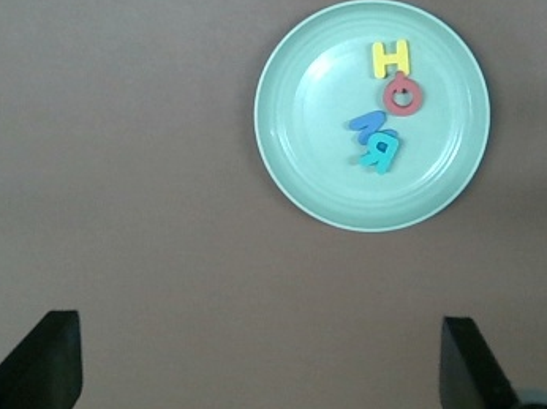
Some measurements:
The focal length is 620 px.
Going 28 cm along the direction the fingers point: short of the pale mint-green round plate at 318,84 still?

yes

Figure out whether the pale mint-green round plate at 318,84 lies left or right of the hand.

From what I can see, right.

